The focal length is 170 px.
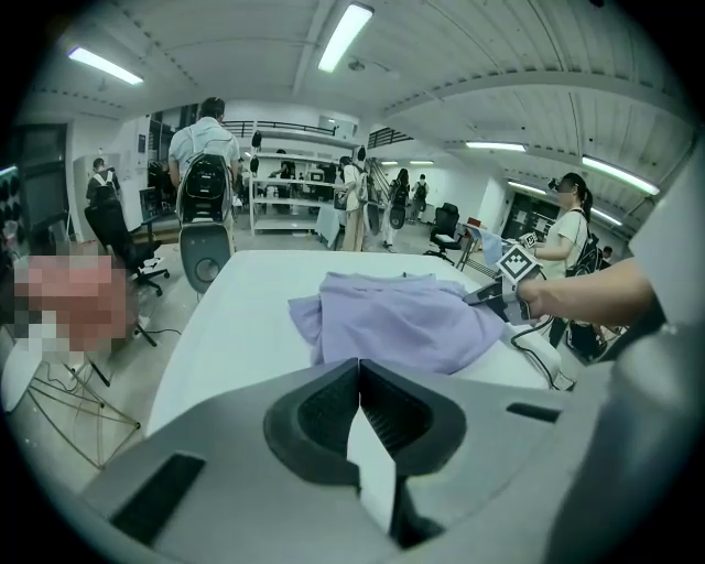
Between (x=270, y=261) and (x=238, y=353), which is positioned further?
(x=270, y=261)

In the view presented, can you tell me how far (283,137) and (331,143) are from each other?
91.0 cm

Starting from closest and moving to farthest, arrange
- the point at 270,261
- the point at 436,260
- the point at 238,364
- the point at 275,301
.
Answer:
the point at 238,364, the point at 275,301, the point at 270,261, the point at 436,260

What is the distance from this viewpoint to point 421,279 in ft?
1.44

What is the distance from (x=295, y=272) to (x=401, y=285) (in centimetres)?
27.0

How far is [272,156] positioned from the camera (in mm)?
2263

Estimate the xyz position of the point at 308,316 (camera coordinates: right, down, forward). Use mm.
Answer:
(-81, 66, 273)

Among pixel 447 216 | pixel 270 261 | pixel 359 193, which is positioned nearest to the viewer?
pixel 270 261

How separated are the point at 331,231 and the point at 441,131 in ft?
12.36

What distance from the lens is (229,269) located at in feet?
1.22

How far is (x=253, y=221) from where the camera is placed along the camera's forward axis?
8.816 feet

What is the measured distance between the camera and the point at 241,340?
0.23 meters

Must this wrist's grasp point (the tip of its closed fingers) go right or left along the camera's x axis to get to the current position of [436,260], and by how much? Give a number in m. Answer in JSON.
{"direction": "right", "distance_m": 0.332}

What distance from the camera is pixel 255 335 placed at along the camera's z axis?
9.62 inches

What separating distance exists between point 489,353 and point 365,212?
211.3 cm

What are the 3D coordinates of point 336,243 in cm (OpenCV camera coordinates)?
(-31.6, -52.7, 256.4)

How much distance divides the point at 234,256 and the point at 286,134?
10.192 ft

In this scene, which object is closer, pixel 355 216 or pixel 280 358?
pixel 280 358

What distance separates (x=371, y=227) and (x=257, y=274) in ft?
6.70

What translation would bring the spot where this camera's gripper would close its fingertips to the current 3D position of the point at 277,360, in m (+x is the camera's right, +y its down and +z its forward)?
(-0.125, 0.069, 0.108)

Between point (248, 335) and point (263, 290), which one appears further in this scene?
point (263, 290)

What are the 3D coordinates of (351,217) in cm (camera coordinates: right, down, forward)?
(-6.7, -84.3, 225.7)

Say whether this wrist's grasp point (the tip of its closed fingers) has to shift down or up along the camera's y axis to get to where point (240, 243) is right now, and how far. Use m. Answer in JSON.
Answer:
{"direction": "up", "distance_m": 0.602}

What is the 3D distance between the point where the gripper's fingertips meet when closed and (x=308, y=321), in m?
0.18

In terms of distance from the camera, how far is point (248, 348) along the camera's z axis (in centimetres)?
22.3

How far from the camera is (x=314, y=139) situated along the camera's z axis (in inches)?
97.83

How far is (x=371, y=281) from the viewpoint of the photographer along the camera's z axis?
390mm
